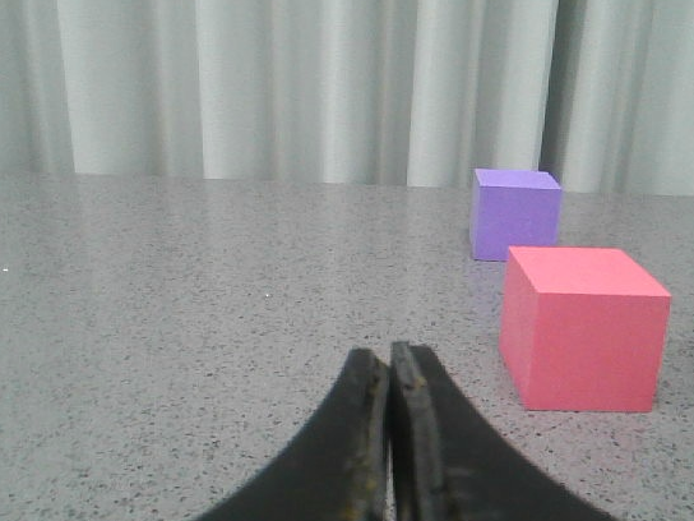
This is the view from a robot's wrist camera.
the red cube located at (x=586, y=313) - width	0.080 m
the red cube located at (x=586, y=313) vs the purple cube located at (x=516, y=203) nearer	the red cube
